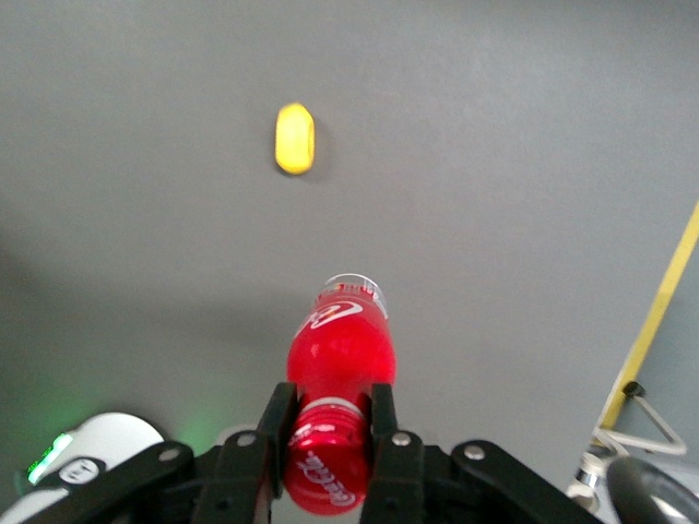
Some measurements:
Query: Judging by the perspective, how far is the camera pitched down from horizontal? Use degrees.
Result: 79
